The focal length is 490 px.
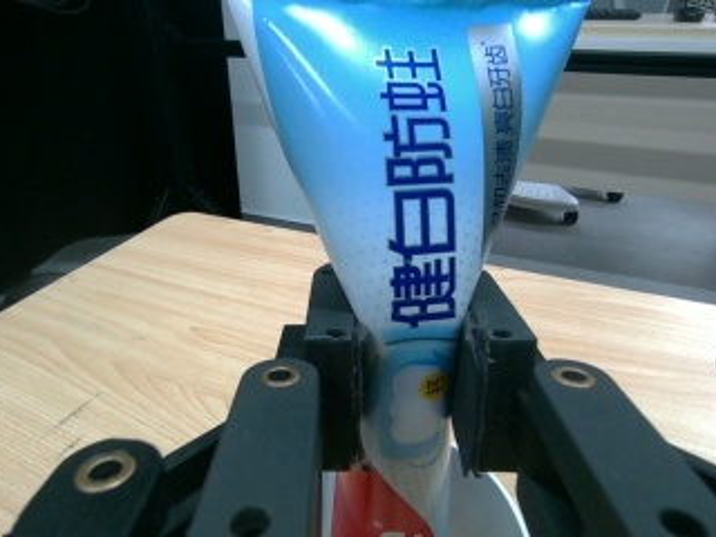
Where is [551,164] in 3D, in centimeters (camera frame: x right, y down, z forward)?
(56.1, -30.2, 141.0)

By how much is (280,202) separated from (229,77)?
38.9cm

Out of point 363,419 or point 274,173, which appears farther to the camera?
point 274,173

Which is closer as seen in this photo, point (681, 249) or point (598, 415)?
point (598, 415)

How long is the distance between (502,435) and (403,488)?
2.5 centimetres

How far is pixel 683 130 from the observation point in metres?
1.239

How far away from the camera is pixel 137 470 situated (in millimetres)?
56

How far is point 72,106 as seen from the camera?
51.24 inches

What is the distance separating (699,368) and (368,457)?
33.5 cm

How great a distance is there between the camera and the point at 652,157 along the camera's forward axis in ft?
4.261

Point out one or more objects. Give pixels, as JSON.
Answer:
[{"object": "white cup", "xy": [491, 504]}]

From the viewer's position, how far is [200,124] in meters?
1.411

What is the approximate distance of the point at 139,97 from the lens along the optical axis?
57.42 inches

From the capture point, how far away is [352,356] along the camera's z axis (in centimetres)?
7.6

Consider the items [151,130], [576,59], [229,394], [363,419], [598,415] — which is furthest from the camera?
[151,130]

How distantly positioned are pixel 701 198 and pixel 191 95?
142.7cm

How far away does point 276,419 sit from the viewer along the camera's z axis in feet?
0.200

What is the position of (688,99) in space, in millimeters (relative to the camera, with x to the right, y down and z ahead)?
(820, -420, 1203)
